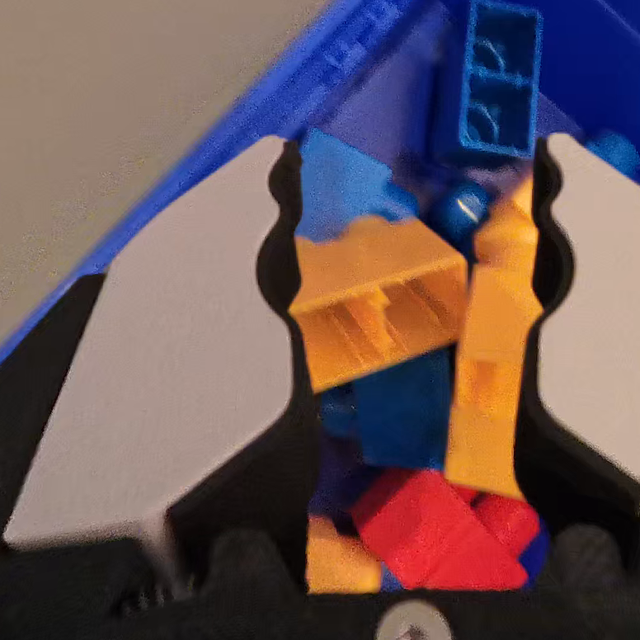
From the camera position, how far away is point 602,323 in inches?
3.21

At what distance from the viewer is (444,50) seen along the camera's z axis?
304 mm

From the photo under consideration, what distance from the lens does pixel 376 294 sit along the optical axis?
0.22 meters

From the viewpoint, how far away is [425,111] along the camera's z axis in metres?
0.31

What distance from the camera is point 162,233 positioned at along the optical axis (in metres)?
0.10

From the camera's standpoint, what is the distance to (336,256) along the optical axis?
23.4 centimetres

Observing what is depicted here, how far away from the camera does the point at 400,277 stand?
21.4cm

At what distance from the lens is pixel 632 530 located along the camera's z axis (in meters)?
0.07

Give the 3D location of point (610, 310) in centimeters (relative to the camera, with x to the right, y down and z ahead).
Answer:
(3.8, -0.2, 8.3)

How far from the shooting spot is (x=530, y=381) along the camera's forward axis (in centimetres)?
7.7
